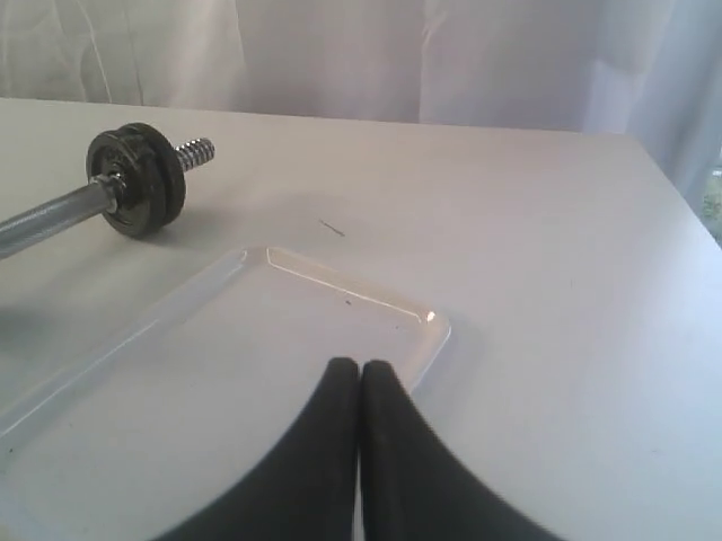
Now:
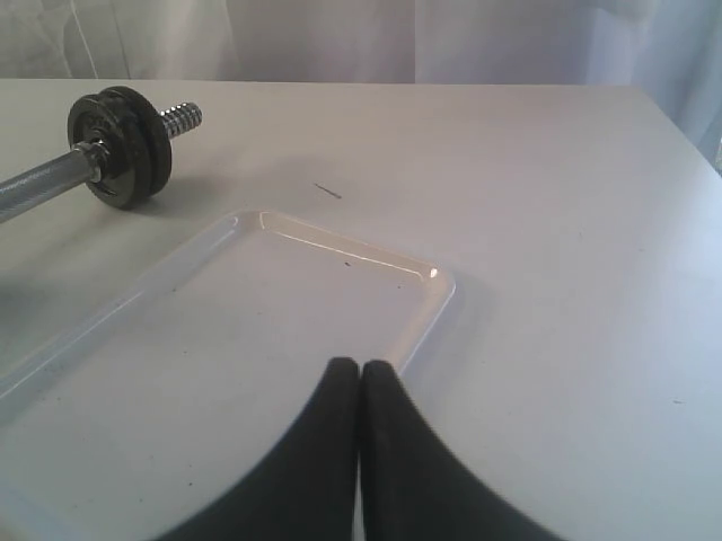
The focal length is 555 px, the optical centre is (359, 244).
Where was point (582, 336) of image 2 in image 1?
[569, 385]
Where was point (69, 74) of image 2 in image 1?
[84, 98]
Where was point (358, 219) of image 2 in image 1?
[360, 257]
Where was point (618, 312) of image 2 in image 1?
[604, 362]
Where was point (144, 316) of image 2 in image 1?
[154, 347]
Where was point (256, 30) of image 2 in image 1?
[268, 65]
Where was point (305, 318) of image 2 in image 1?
[307, 355]
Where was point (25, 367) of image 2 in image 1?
[39, 394]
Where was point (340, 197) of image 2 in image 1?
[343, 235]
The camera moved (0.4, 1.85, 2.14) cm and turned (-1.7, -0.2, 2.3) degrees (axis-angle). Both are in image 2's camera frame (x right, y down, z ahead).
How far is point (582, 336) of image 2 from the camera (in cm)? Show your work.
In image 1: (569, 385)
Lens distortion: small
Without the rotation = (569, 385) rotated by (1.7, 0.2, -2.3) degrees = (575, 359)
Disparity in y = 359 − 336 = 23 px
Pixels from centre = 359 − 244 = 115 px
Depth = (focal length × move down − pixels from centre × move ahead) / disparity = (555 × 1.85 − 115 × 2.14) / 23 = (1026.75 − 246.1) / 23 = 780.65 / 23 = 33.9 cm
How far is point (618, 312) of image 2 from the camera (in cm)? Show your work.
In image 1: (604, 362)
Lens distortion: small
Without the rotation = (604, 362) rotated by (1.7, 0.2, -2.3) degrees = (609, 335)
Disparity in y = 335 − 312 = 23 px
Pixels from centre = 335 − 244 = 91 px
Depth = (focal length × move down − pixels from centre × move ahead) / disparity = (555 × 1.85 − 91 × 2.14) / 23 = (1026.75 − 194.74) / 23 = 832.01 / 23 = 36.2 cm
